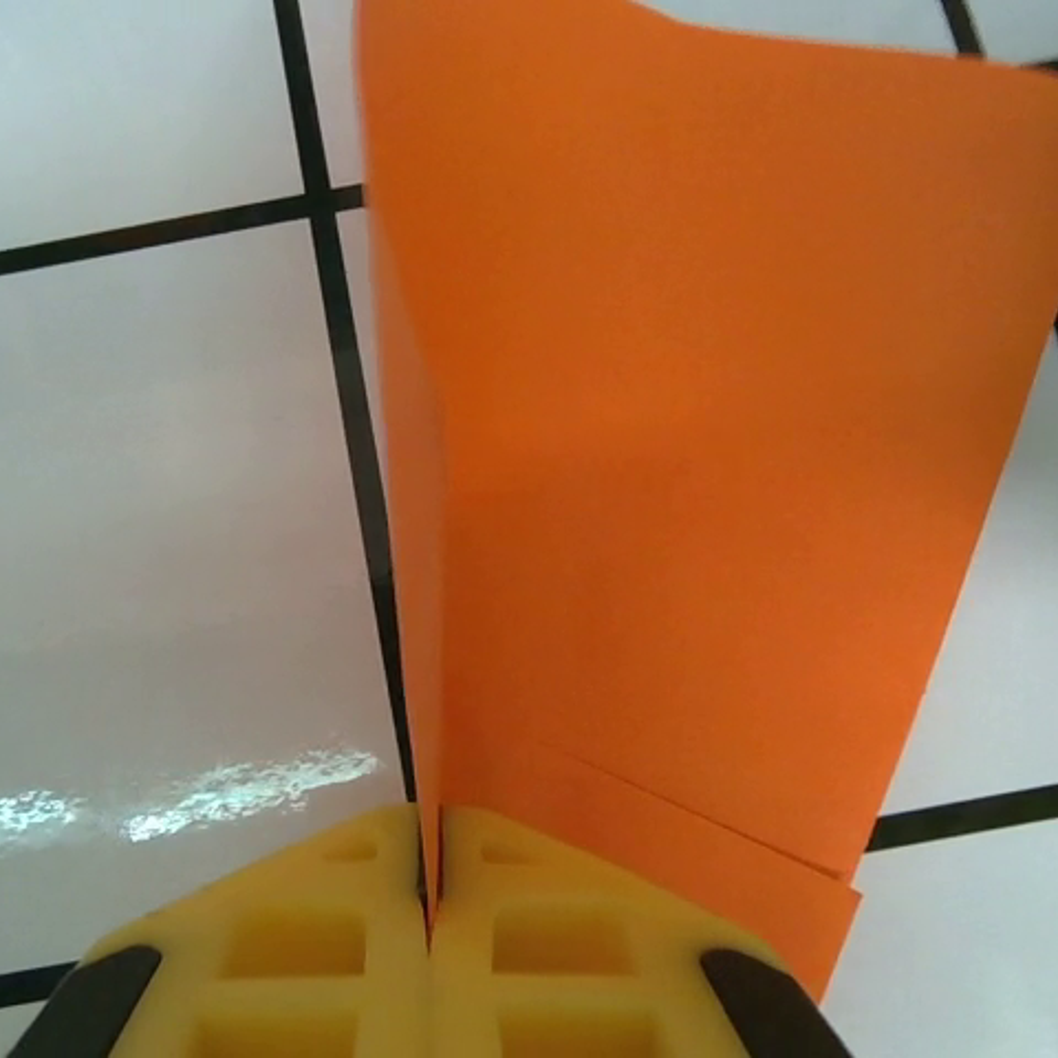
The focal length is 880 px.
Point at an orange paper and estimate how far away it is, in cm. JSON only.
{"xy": [719, 287], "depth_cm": 11.9}
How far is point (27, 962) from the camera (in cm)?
11.0
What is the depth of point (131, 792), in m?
0.114
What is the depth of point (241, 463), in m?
0.122
